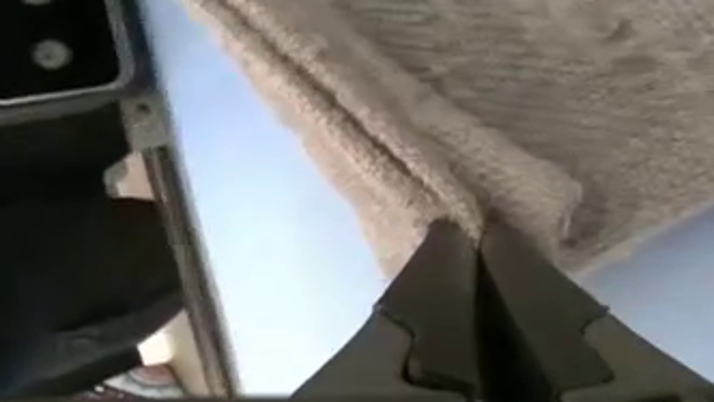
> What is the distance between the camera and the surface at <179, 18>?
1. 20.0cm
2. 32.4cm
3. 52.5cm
1. 20.0cm
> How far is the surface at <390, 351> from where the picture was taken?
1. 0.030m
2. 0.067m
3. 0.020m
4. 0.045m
2. 0.067m
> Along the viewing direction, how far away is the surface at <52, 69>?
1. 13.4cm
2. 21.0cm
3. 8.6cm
2. 21.0cm
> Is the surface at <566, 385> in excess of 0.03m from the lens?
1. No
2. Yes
2. Yes
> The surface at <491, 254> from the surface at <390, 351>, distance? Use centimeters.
2.9cm.
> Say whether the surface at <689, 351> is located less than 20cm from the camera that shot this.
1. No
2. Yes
2. Yes
